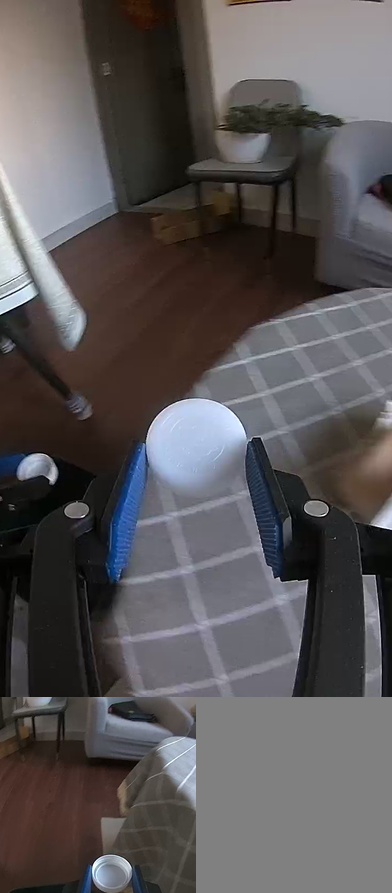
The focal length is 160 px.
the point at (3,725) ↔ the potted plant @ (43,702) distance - 165.3 cm
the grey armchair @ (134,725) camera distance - 100.3 cm
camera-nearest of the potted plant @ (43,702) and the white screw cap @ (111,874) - The white screw cap
